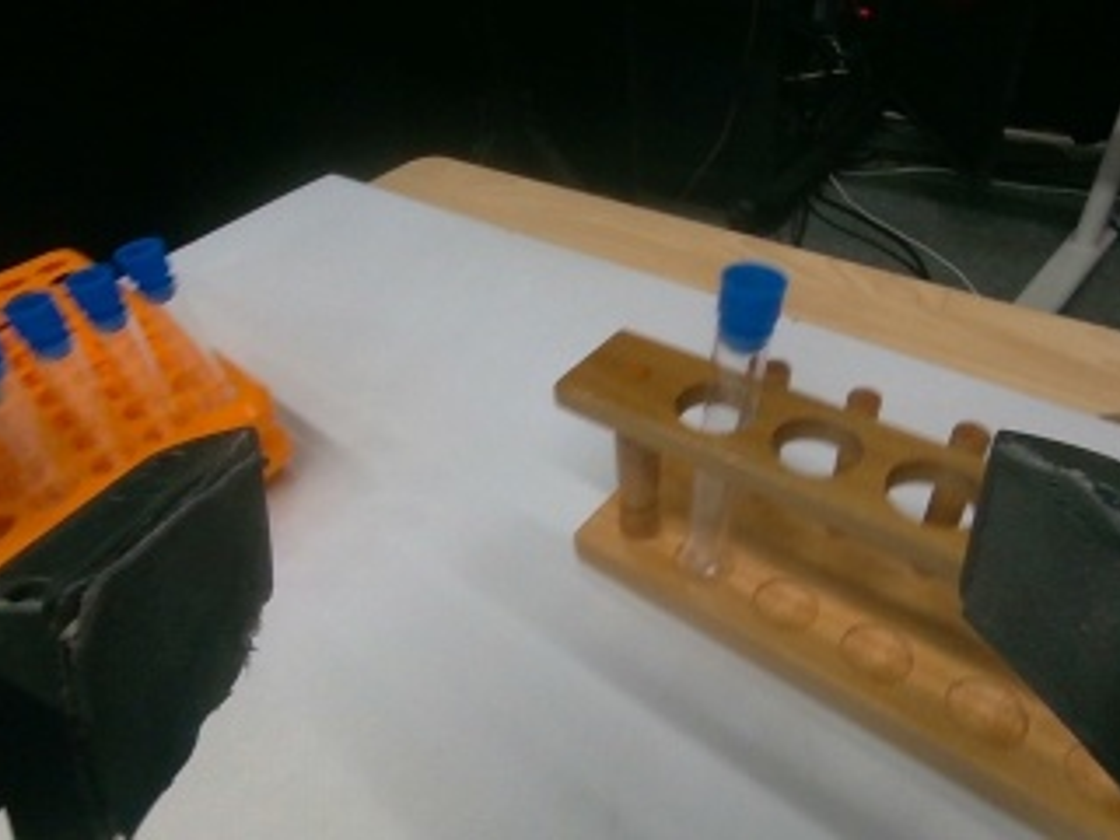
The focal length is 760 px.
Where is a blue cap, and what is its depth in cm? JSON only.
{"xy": [754, 288], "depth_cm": 18.4}
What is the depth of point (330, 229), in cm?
53.2
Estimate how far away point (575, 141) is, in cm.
158.0
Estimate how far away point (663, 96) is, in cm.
147.0
